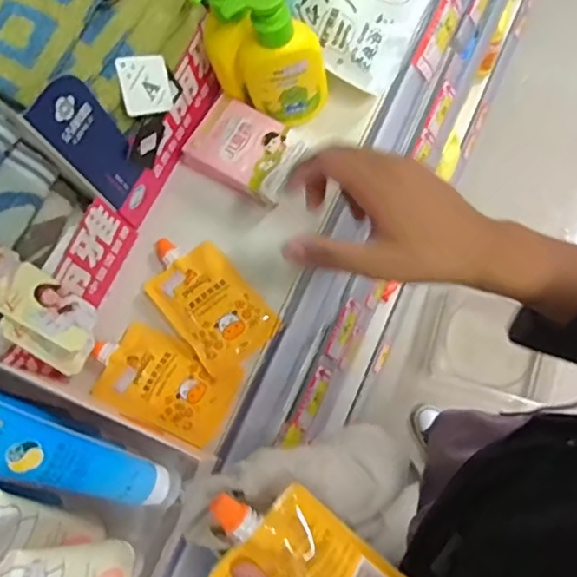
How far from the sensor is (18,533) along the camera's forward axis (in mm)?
350

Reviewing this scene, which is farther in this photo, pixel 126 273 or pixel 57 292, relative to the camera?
pixel 126 273

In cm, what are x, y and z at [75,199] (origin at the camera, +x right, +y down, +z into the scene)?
(-16.4, -6.9, 46.0)

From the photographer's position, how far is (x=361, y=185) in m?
0.37

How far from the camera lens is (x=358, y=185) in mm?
375

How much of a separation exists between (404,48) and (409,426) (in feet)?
3.75

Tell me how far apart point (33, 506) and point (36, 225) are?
0.20 meters

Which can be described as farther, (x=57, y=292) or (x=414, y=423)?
(x=414, y=423)

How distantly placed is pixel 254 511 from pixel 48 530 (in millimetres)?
141

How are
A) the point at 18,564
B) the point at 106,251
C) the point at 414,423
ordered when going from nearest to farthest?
the point at 18,564
the point at 106,251
the point at 414,423

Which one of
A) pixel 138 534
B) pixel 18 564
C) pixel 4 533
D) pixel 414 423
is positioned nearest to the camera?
pixel 18 564

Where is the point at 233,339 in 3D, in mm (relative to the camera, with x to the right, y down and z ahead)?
(-45, 44, 484)

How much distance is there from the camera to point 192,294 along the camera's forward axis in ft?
1.62

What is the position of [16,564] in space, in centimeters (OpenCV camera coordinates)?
(-14.3, 14.7, 31.1)

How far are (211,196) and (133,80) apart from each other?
126mm

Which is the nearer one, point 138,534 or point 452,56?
point 138,534

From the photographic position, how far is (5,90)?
364mm

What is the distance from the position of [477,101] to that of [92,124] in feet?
4.53

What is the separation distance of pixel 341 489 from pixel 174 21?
0.37m

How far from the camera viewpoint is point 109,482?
1.231 ft

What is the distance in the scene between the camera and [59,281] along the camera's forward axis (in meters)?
0.45

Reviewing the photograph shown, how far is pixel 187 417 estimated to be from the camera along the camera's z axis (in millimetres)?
462

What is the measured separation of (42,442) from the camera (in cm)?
34.7
